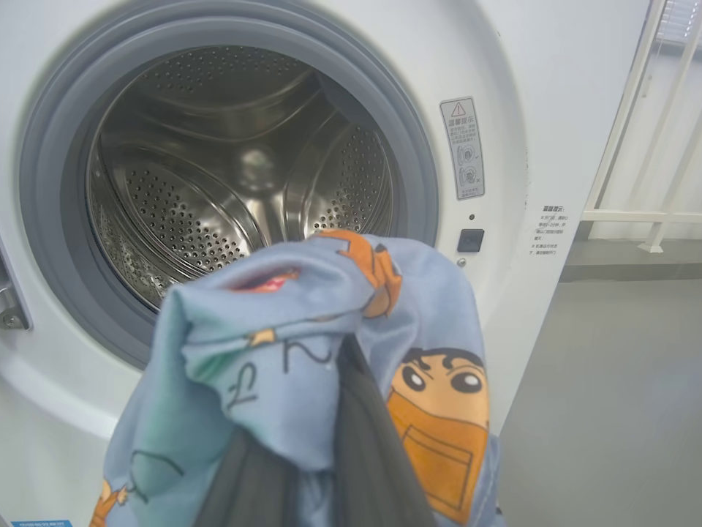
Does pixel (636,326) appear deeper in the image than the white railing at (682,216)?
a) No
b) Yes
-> a)
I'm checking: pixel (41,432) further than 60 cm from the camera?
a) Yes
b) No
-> b)
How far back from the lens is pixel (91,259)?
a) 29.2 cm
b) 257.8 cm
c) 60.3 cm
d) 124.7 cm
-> a)
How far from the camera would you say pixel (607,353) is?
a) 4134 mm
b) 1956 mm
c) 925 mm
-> c)
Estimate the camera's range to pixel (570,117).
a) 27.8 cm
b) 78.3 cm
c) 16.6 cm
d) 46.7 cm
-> a)
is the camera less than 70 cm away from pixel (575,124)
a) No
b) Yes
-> b)
